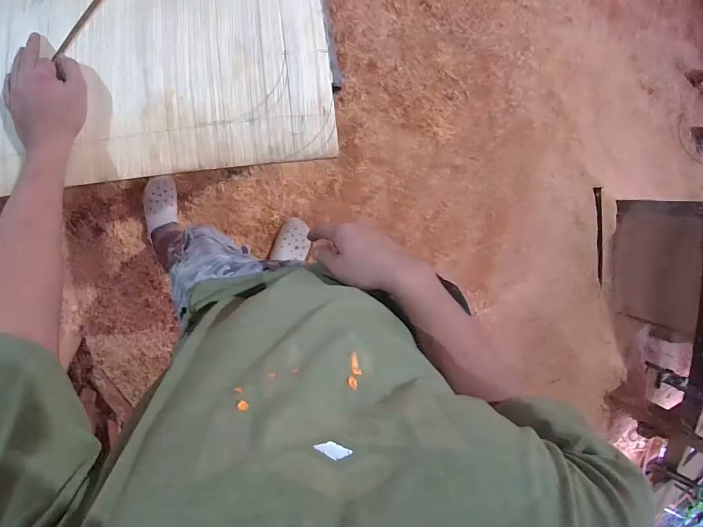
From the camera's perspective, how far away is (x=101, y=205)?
1177 millimetres

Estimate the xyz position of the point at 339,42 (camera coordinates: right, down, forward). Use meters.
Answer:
(-0.018, -0.749, 1.277)

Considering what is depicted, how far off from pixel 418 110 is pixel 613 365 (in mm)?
1294

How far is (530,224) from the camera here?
1465 mm

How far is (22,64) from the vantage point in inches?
12.46

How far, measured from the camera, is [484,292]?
4.757 ft

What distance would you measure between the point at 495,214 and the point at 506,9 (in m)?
0.827

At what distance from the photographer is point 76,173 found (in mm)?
392

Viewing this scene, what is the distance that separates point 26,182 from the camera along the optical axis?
30.3cm

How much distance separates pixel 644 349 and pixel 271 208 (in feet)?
5.316

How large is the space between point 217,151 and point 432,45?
120.0cm

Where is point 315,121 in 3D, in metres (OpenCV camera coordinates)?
(-0.038, -0.161, 0.452)

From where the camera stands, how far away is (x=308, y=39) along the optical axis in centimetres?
43.2

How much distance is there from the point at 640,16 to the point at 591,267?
131.2 centimetres

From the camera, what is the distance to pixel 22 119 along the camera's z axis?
332 mm

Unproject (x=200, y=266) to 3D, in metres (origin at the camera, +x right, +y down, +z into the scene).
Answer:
(-0.243, 0.008, 0.642)

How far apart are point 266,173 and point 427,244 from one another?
58.5 centimetres

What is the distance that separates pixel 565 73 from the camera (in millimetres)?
1426
